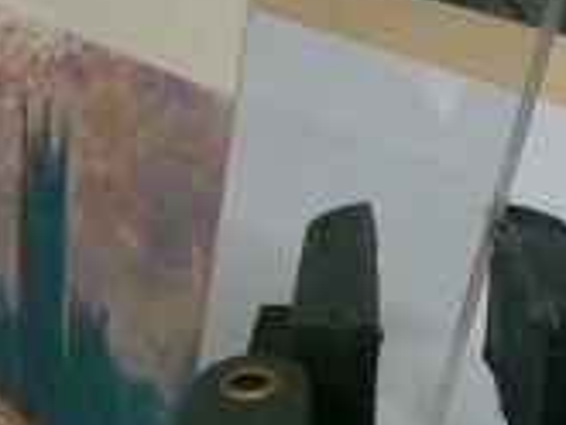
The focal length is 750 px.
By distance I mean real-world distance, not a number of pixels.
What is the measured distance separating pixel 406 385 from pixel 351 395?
0.072 feet

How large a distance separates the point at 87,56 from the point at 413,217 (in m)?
0.079

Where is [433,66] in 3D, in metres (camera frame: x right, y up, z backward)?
(0.018, 0.017, -0.087)

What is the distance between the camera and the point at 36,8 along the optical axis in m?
0.154

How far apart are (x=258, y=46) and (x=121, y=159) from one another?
0.048 meters

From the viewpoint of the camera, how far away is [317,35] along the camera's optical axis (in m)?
0.097

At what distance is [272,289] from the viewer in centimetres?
11.7

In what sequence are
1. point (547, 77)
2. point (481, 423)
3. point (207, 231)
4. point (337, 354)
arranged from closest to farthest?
point (337, 354), point (207, 231), point (481, 423), point (547, 77)

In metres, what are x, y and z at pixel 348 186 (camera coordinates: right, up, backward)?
(0.009, 0.003, -0.097)

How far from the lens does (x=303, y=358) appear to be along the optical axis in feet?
0.248

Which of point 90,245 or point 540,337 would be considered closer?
point 540,337

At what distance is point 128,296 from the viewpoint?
0.154 meters

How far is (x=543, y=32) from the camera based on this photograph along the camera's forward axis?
0.256ft

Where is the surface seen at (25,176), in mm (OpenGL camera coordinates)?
(-56, 8, -170)

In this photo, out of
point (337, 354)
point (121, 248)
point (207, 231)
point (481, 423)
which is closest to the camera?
point (337, 354)

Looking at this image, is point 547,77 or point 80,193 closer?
point 80,193

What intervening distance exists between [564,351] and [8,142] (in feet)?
0.446

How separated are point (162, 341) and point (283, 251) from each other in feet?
0.150

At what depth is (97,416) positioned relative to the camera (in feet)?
0.558

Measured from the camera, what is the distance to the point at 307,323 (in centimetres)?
7.6

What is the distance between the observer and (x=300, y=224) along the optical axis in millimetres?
107

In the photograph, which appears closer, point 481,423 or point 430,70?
point 430,70

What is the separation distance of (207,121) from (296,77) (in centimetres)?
2.4
